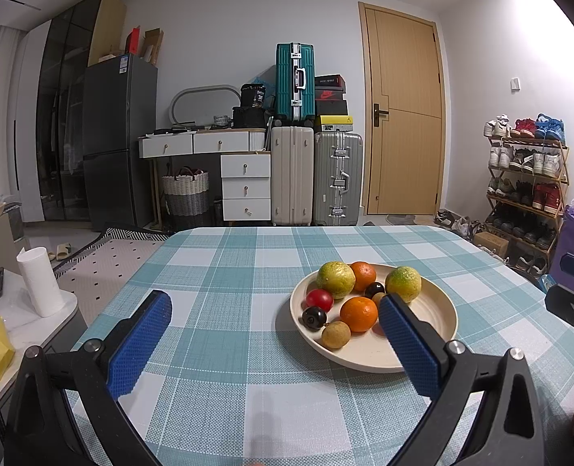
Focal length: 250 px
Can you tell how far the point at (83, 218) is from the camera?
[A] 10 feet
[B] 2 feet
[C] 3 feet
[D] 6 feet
D

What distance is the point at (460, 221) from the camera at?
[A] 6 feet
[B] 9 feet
A

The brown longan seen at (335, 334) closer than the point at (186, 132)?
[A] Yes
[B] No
A

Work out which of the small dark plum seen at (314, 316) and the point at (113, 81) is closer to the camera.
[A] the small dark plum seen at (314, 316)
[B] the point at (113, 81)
A

